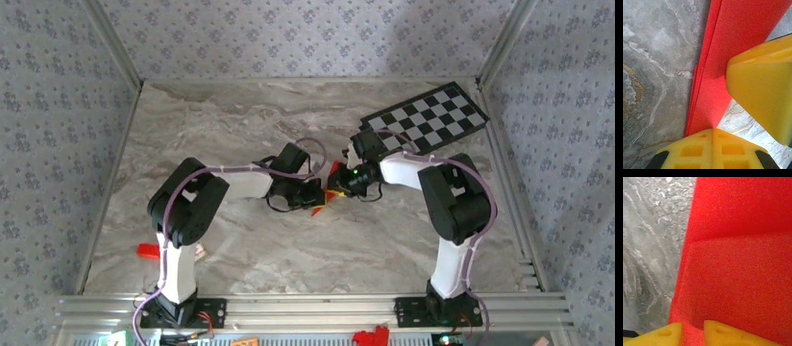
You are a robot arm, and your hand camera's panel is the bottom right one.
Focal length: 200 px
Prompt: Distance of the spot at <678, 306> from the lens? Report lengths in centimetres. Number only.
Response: 9.8

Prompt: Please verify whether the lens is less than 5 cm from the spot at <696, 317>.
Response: no

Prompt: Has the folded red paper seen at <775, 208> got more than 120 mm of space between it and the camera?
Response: no

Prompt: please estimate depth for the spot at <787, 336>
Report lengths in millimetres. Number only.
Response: 72

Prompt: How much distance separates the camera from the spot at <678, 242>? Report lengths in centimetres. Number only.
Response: 9.2

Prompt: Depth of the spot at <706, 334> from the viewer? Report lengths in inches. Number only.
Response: 3.1

